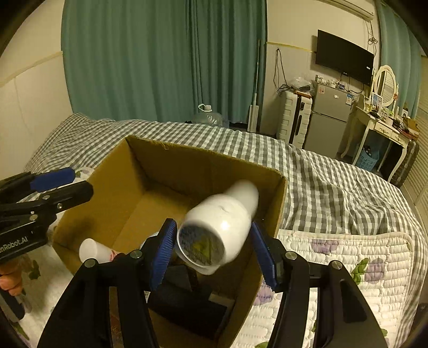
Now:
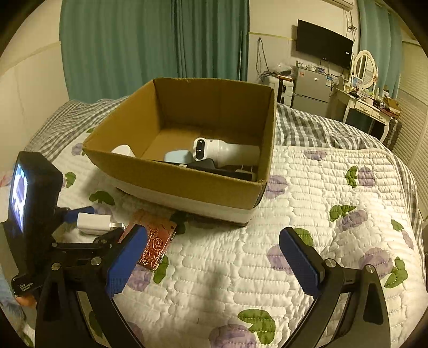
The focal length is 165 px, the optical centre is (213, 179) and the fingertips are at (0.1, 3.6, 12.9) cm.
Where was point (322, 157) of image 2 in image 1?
[331, 250]
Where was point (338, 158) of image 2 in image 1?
[351, 249]
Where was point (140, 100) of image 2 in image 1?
[115, 164]
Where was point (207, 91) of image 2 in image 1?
[193, 160]
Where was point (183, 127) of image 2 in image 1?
[170, 194]
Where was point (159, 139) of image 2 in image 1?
[140, 208]
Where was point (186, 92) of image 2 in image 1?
[168, 157]
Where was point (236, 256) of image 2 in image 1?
out of view
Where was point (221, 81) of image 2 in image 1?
[209, 154]
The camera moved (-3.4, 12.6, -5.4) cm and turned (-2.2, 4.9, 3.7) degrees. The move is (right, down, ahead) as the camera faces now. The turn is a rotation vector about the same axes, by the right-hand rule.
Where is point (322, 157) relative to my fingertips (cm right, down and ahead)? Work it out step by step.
Match in image 1: (331, 250)
Lens distortion: too large to triangulate
Estimated depth: about 25.4 cm
Right of the camera: about 19.8 cm
Down from the camera: about -4.0 cm
Offset = (right, down, depth) - fingertips = (19.8, -4.0, 25.4) - (0.1, 3.6, 12.9) = (19.7, -7.6, 12.5) cm
Between the fingers? no
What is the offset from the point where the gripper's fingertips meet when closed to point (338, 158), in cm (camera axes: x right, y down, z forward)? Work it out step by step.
Match in image 1: (351, 249)
Lens distortion: too large to triangulate
Estimated depth: about 24.3 cm
Right of the camera: about 23.3 cm
Down from the camera: about -4.1 cm
Offset = (right, down, depth) - fingertips = (23.3, -4.1, 24.3) - (0.1, 3.6, 12.9) = (23.2, -7.7, 11.4) cm
Between the fingers? no
